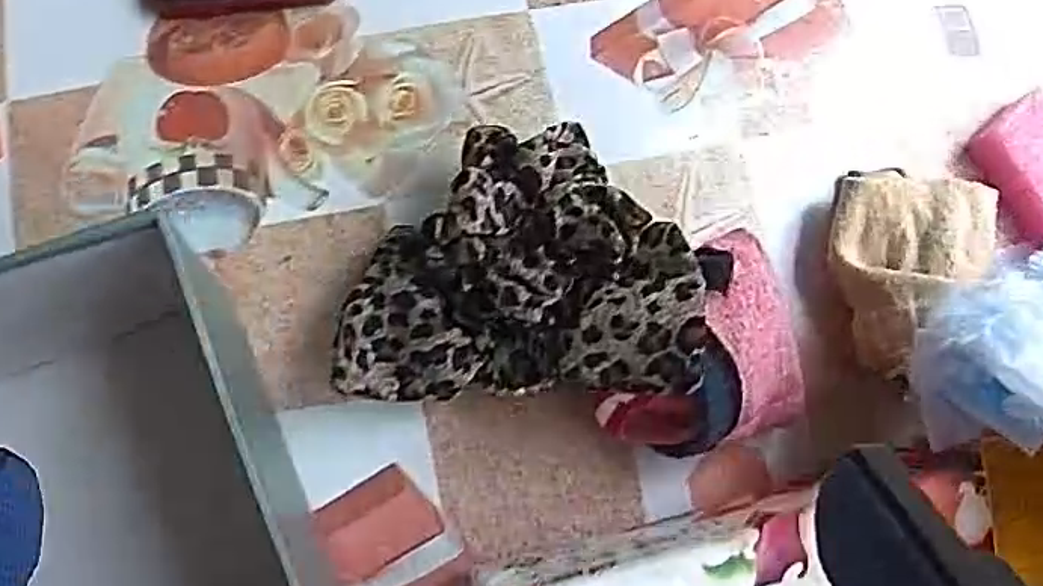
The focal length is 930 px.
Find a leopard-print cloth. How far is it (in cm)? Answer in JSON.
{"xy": [538, 281], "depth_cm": 27.1}
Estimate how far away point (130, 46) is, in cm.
33.1
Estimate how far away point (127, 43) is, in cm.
33.1
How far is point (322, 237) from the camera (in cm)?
31.4
